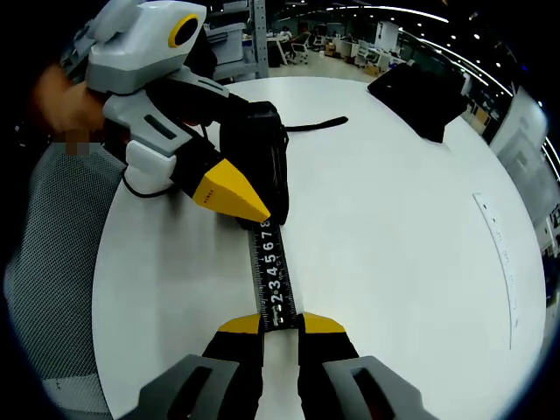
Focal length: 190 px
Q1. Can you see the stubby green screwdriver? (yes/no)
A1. no

Q2. What is the depth value of the surface at (311, 220)? Round it.
A2. 7 inches

Q3. I'd like the distance from the camera to the case located at (258, 149). Round it. Write "can't see it" for anything that's not in the picture.
A3. 5 inches

Q4. Give me the range from the camera to the surface at (230, 241). Round it.
A4. 6 inches

